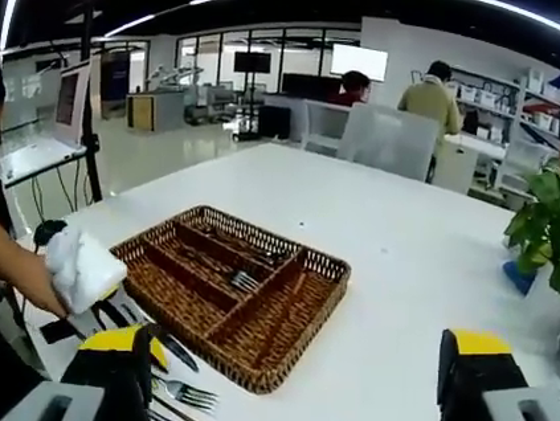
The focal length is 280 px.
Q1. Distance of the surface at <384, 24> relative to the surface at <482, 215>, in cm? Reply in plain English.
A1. From the surface at <482, 215> to the surface at <384, 24> it is 535.5 centimetres.

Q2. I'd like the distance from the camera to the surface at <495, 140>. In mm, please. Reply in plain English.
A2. The surface at <495, 140> appears at a camera distance of 3820 millimetres.

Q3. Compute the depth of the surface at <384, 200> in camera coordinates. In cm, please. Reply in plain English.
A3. The depth of the surface at <384, 200> is 82.1 centimetres.

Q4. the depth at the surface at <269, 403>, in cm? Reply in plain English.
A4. The distance from the camera to the surface at <269, 403> is 27.2 centimetres.

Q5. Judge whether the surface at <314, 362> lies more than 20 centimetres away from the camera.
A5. Yes.

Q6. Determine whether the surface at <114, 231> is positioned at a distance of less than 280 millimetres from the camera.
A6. No.

